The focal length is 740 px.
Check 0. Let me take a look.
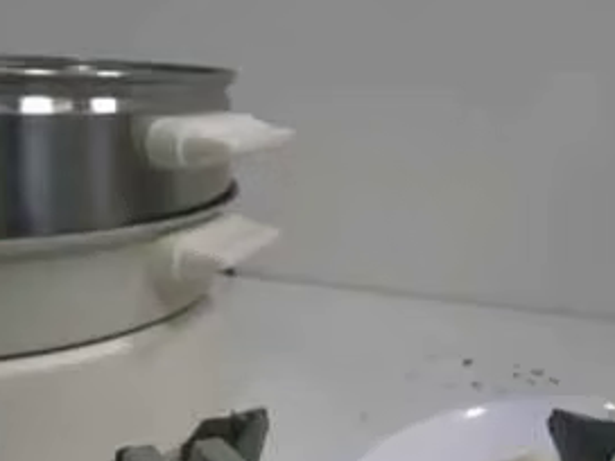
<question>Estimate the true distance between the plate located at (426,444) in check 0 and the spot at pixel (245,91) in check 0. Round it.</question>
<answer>approx. 18 inches</answer>
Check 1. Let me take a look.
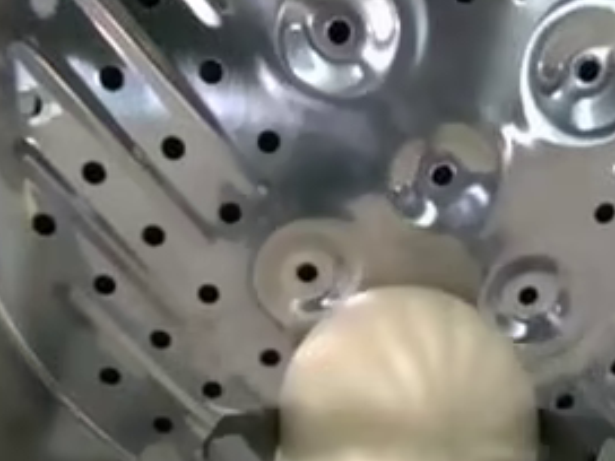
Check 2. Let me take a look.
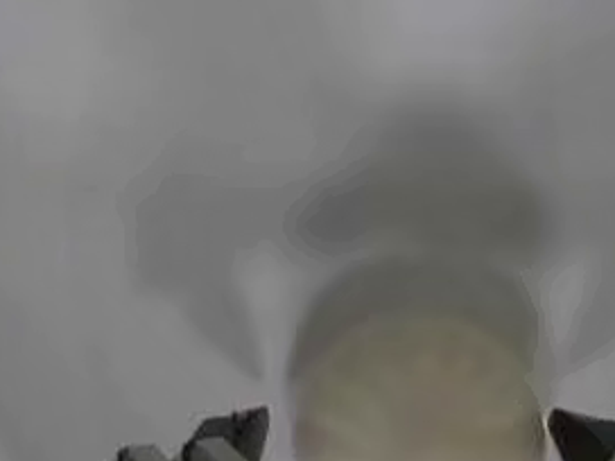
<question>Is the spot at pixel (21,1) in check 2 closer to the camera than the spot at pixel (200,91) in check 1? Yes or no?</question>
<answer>no</answer>
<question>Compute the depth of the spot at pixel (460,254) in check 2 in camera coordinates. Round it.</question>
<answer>approx. 10 inches</answer>
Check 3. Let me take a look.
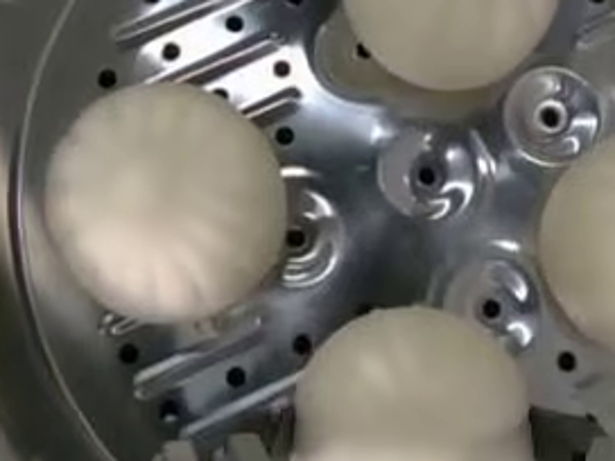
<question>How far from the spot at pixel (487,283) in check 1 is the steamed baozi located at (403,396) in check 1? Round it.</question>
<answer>approx. 2 inches</answer>
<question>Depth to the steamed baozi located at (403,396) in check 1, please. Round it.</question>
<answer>approx. 9 inches</answer>
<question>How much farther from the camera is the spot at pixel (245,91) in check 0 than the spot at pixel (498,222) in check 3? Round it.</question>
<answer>20 inches</answer>
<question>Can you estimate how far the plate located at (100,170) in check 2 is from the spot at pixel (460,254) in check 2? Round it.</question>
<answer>approx. 5 inches</answer>
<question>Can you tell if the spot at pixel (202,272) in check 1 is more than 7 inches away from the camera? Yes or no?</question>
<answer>yes</answer>
